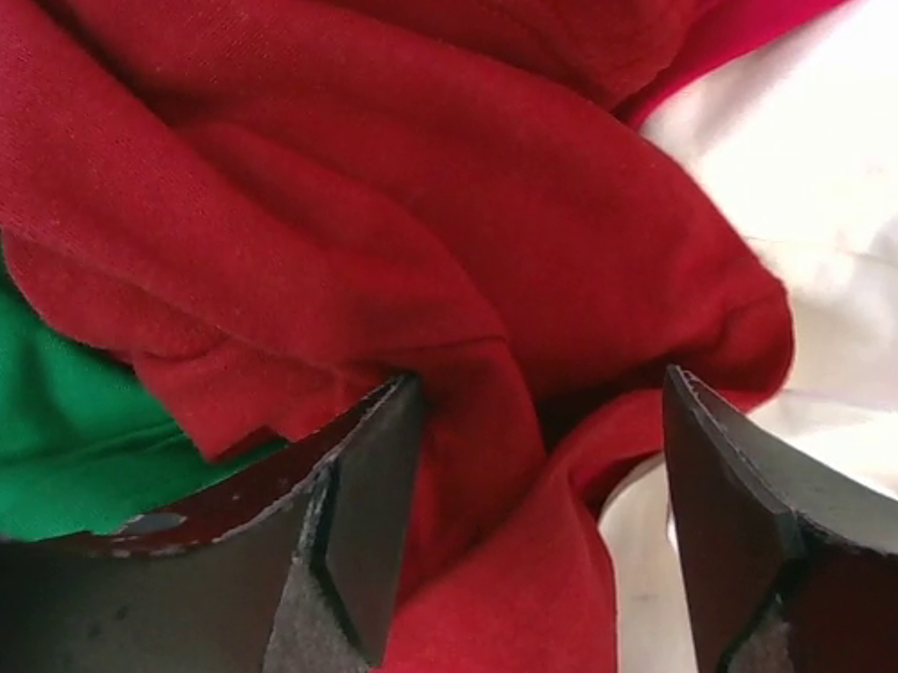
1. Sideways, where's the red cloth at x=294, y=153 compared to the fingertips?
a) right: 5 centimetres
b) left: 5 centimetres
b)
2. How far back from the lens is the red cloth at x=294, y=153?
a) 13 centimetres
b) 8 centimetres
c) 21 centimetres
a)
